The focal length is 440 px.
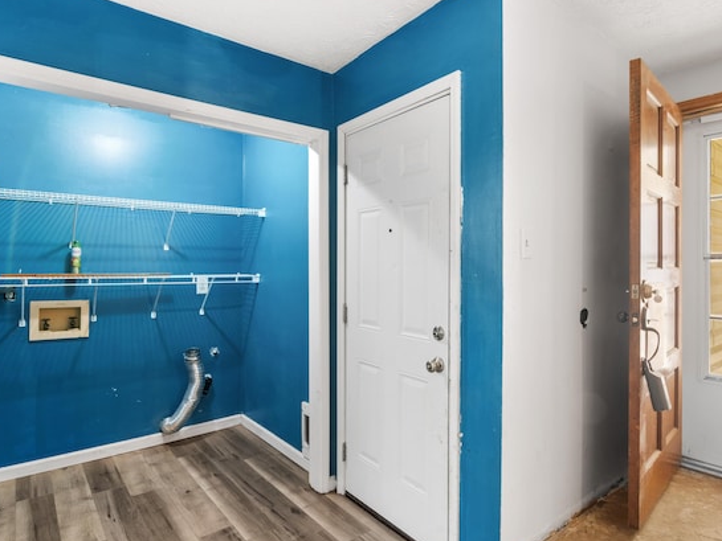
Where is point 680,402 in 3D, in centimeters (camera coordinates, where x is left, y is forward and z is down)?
(-185, 249, 77)

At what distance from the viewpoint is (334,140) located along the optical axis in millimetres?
2609

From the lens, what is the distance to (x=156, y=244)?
10.8ft

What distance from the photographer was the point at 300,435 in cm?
295

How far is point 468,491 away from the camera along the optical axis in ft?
5.94

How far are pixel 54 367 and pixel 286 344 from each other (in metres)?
1.51

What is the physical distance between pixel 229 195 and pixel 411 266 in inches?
84.2

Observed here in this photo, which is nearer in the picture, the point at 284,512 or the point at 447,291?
the point at 447,291

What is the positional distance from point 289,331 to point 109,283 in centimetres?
130

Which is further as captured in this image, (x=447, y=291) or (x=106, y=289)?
(x=106, y=289)

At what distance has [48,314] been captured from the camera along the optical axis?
113 inches

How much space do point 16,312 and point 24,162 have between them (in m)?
0.95

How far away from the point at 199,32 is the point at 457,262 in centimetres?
168

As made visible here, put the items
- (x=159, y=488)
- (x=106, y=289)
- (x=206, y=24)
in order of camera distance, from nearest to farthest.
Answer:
(x=206, y=24) → (x=159, y=488) → (x=106, y=289)

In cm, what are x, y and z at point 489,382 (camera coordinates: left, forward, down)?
(-52, 175, 46)

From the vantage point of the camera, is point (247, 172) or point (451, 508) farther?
point (247, 172)

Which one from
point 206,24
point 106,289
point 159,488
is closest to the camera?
point 206,24

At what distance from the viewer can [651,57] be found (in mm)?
2500

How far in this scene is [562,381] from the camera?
2018mm

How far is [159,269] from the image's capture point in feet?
10.9

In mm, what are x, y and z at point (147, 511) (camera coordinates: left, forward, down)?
(1160, 2350, 1313)

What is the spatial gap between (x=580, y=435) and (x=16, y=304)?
3374 mm

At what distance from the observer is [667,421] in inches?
92.2
